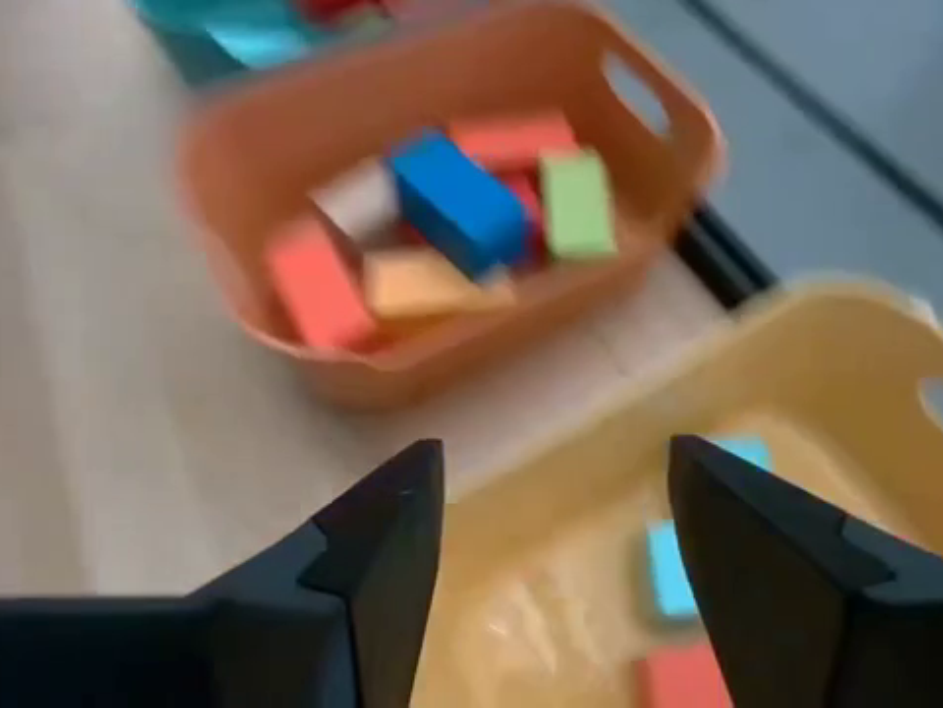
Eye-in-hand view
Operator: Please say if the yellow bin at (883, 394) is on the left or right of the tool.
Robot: right
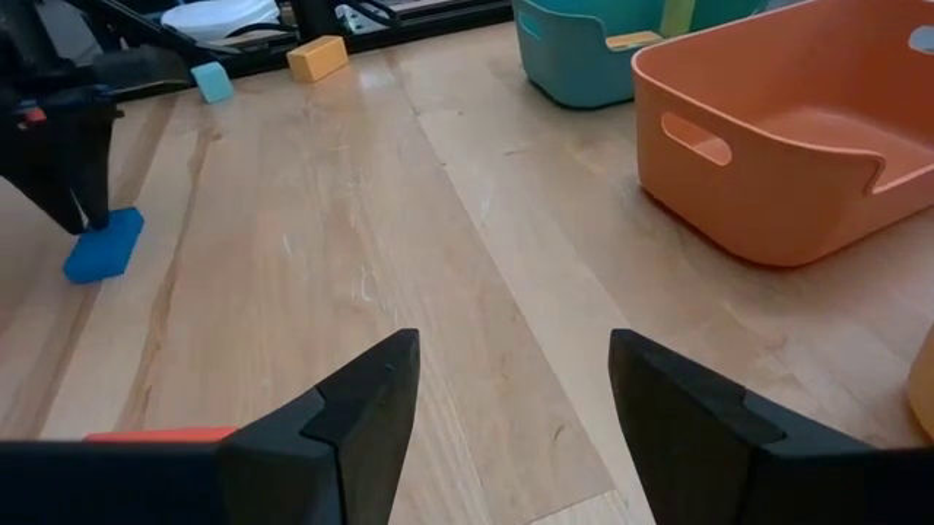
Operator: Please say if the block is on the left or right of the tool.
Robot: left
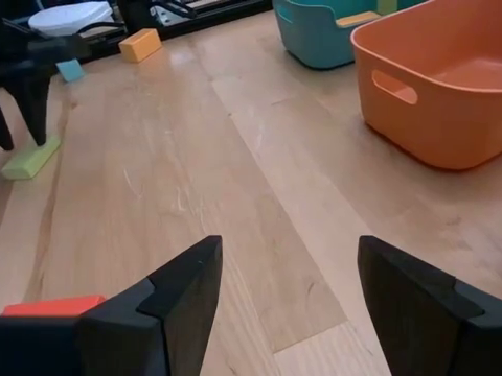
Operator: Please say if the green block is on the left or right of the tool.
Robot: left
